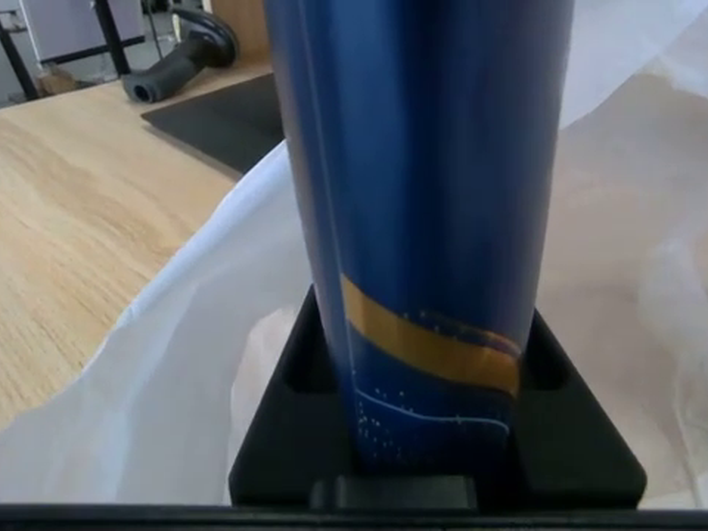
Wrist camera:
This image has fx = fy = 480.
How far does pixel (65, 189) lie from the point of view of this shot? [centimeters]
35.0 centimeters, roughly.
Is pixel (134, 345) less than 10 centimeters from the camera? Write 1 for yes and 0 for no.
0
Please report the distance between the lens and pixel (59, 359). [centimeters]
It's about 21.5 centimeters away.
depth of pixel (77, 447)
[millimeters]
179 millimeters, roughly.
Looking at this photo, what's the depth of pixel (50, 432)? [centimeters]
Depth: 18.5 centimeters.
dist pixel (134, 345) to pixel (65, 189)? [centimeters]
I'd say 19.6 centimeters.
